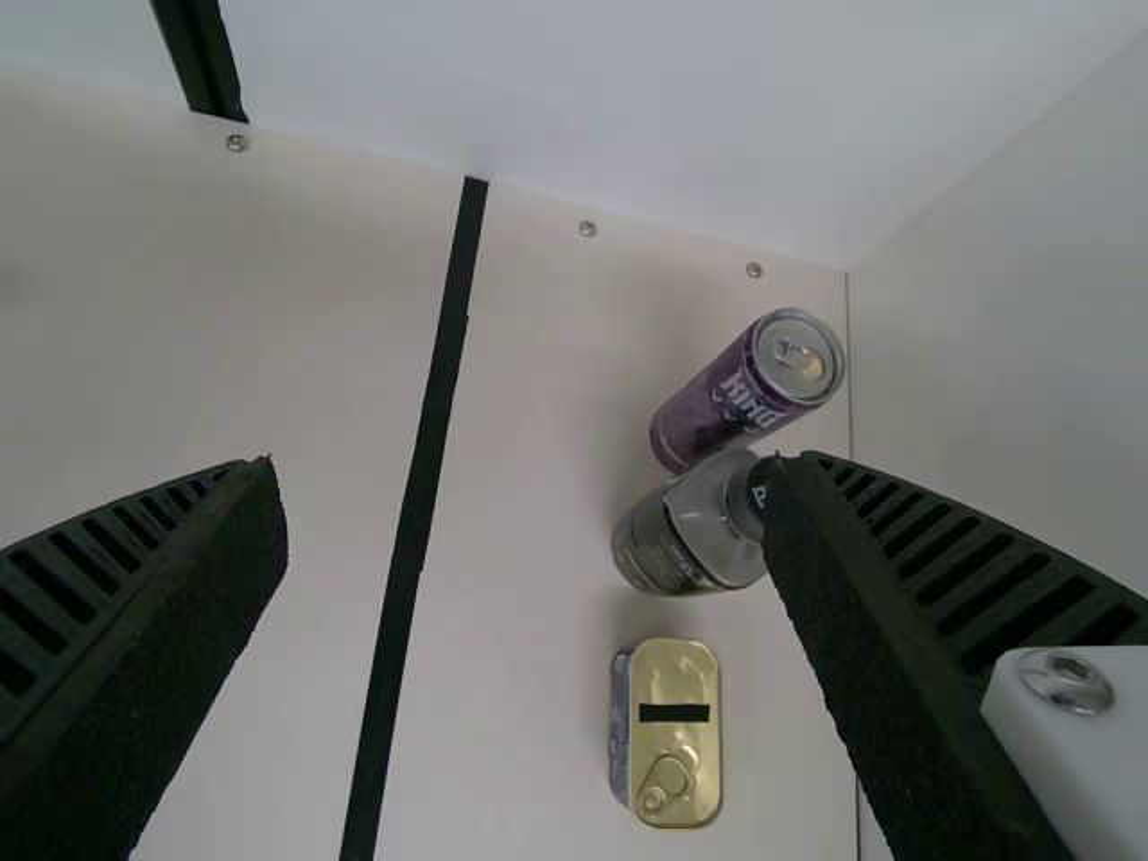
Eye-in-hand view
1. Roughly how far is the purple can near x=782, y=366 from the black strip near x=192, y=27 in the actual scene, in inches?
16.0
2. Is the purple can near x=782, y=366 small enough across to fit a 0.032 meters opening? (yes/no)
no
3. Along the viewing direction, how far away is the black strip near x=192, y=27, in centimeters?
42.6
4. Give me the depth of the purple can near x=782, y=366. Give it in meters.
0.363
